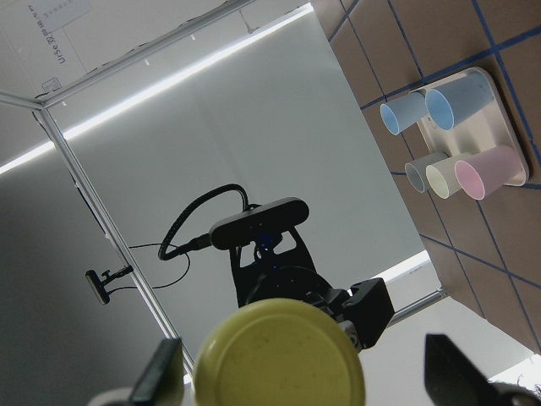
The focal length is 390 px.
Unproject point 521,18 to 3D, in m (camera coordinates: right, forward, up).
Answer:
(0.330, 0.517, 0.245)

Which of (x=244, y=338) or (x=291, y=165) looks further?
(x=291, y=165)

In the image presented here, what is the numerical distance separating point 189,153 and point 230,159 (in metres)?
0.247

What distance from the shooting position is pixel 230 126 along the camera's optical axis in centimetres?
238.1

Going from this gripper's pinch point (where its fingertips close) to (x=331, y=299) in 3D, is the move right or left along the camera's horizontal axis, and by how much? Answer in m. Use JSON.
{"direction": "right", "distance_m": 0.029}

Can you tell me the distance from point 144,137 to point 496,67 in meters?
2.073

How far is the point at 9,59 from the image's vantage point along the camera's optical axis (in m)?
2.196

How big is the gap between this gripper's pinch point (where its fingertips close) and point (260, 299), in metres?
0.143

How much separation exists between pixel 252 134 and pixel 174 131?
1.529 ft

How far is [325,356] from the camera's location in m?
0.149

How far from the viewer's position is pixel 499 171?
647mm

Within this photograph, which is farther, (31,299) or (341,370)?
(31,299)

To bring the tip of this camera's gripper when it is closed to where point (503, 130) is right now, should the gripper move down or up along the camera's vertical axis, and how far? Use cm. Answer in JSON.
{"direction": "up", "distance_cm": 18.0}

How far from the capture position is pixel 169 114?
2341mm

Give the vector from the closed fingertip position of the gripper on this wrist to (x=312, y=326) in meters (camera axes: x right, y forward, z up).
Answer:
(0.004, -0.010, 0.011)

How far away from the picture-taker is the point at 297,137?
95.33 inches

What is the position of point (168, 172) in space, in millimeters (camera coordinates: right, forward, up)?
(-631, 2394, 183)

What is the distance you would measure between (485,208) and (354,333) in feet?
2.472

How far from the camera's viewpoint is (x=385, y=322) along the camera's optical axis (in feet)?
0.861

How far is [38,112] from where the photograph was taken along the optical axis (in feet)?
3.899

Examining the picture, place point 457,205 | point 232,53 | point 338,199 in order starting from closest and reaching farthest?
point 457,205 → point 232,53 → point 338,199

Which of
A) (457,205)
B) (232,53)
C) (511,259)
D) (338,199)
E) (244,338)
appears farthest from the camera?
(338,199)

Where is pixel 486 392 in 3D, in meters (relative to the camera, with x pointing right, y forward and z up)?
(0.060, 0.109, -0.053)

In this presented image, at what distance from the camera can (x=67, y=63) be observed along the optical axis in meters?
2.227

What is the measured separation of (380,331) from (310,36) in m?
2.341

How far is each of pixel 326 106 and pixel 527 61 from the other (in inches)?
74.82

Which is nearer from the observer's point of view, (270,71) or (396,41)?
(396,41)
